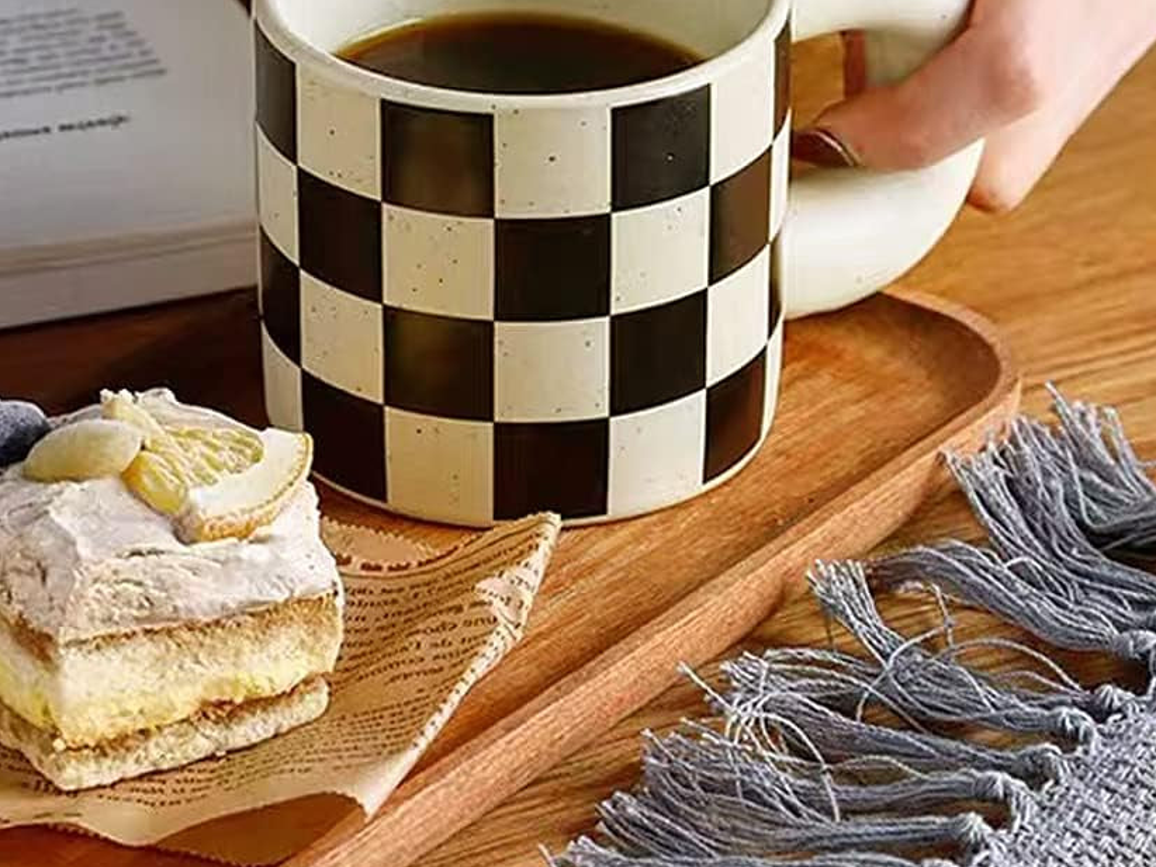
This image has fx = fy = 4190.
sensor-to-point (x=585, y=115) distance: 632 mm.
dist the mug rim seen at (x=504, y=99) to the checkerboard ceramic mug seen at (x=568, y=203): 20 mm.
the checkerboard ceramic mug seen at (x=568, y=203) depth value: 637 mm.
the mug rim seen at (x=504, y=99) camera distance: 630 mm.
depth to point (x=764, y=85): 652 mm.
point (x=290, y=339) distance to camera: 671 mm.
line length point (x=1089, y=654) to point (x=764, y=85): 102 mm.
